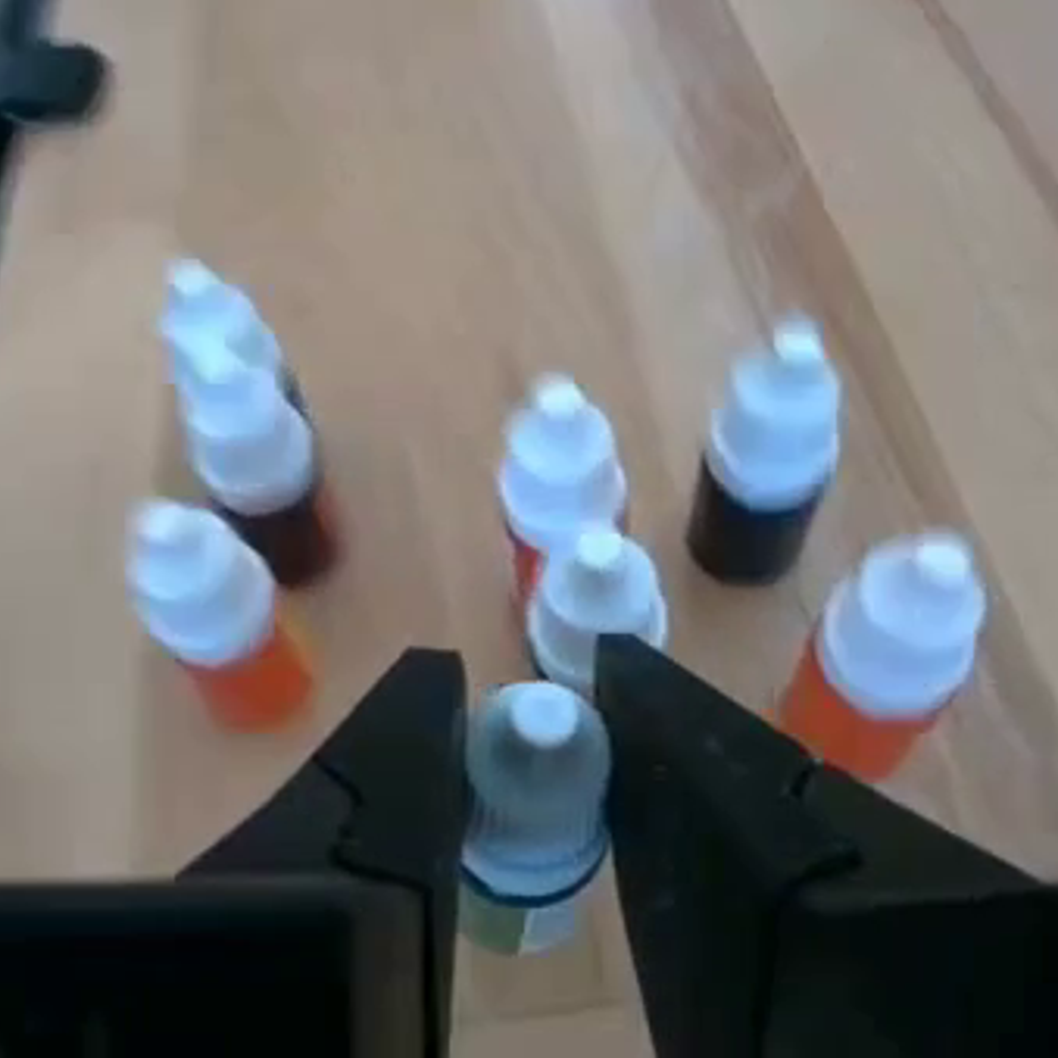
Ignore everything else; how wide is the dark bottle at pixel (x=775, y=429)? 1.8 cm
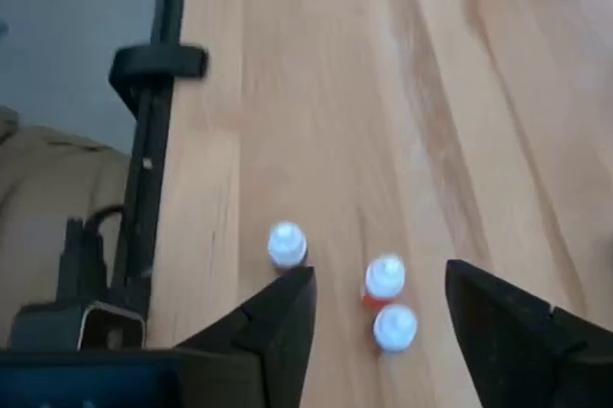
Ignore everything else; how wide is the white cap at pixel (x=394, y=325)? 1.8 cm
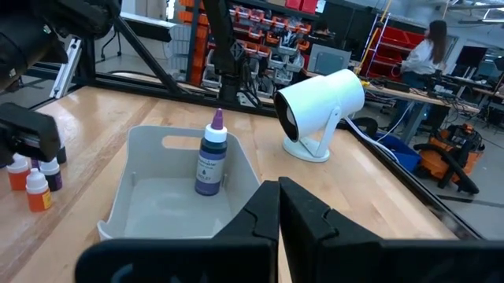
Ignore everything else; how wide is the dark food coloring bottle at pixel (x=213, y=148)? 3.2 cm
